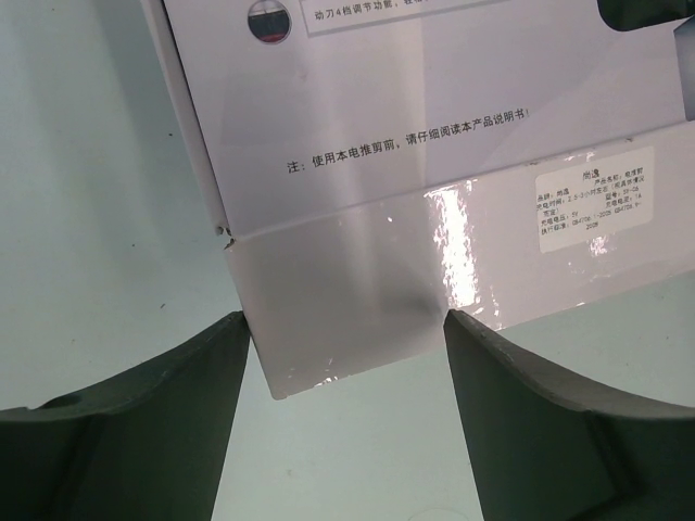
**Question:** What's the remaining forward stroke to the box seen at (406, 160)? Tell me briefly.
**Answer:** Estimated 3.2 centimetres.

**Question:** L/R offset to the box seen at (406, 160) from the tips? Tell me briefly.
**Answer:** 2.0 centimetres to the right, approximately.

